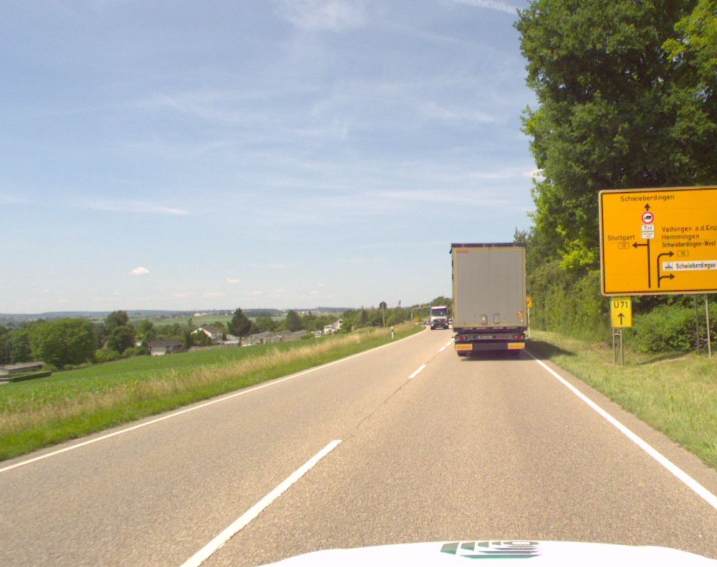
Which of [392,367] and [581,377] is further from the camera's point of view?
[392,367]

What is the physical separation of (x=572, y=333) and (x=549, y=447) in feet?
96.3

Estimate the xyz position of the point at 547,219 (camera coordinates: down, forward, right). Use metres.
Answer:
(-4.04, 36.58, 11.95)

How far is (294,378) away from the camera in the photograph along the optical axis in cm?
1793

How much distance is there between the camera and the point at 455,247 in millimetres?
19835

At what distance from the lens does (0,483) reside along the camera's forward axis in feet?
23.5

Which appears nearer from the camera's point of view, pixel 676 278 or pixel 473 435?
pixel 473 435

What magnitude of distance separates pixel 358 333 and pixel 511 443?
37547 mm

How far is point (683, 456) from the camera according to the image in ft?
18.9

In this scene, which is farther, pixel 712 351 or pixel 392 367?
pixel 392 367

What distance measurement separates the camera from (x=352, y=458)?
6716mm

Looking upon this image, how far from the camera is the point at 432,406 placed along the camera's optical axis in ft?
33.3

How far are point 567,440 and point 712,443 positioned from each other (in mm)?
1672

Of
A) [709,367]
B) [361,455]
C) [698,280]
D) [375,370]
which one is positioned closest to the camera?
[361,455]

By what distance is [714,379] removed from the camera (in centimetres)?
1169

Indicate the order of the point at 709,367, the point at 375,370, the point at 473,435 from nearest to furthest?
the point at 473,435
the point at 709,367
the point at 375,370

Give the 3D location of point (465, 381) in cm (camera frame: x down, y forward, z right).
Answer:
(229, 1409, 260)

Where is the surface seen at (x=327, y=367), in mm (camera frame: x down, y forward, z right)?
(2935, 21697, -876)

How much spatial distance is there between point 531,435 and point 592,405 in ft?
9.38

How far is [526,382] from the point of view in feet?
43.5

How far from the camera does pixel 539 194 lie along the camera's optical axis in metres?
36.8

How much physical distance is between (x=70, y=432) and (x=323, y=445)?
15.3ft

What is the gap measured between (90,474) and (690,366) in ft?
42.5
